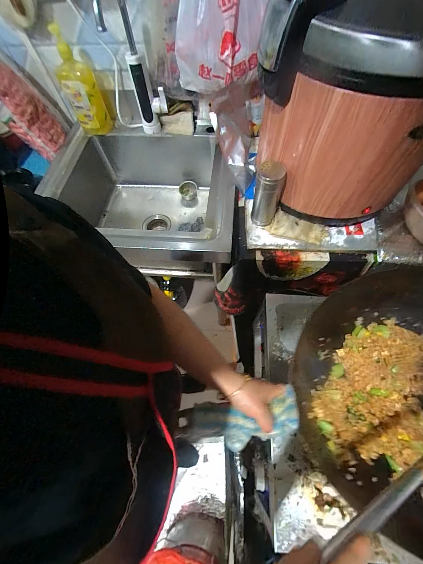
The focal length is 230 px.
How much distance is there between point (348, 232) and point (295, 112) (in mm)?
322

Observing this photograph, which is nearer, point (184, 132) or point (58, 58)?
point (58, 58)

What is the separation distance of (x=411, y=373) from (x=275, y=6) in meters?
0.655

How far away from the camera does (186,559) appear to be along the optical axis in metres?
0.651

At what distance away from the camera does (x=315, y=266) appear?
2.011 feet

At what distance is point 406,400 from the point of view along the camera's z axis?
16.39 inches

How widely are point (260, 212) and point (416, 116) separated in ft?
1.021

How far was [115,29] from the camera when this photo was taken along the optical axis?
1.887 ft

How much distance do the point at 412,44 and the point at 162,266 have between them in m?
0.689

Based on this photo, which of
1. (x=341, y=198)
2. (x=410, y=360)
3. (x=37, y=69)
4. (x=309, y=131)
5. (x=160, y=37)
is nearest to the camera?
(x=410, y=360)

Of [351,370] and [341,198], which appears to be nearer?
[351,370]

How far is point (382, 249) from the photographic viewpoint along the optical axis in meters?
0.583

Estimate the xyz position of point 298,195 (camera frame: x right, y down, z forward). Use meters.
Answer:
(0.206, -0.204, 0.554)

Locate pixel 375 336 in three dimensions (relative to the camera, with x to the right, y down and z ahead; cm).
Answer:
(30.3, 10.0, 43.4)

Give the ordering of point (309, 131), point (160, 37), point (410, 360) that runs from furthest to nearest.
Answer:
point (160, 37) > point (309, 131) > point (410, 360)

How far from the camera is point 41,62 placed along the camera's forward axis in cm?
65.0

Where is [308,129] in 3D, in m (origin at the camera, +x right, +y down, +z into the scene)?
(0.188, -0.296, 0.455)

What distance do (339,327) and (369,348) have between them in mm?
61

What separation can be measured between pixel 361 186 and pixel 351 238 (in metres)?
0.156

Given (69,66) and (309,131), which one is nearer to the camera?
(309,131)

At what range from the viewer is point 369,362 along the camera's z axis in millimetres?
421

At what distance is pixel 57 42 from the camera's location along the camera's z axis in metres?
0.583

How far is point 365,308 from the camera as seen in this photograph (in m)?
0.438
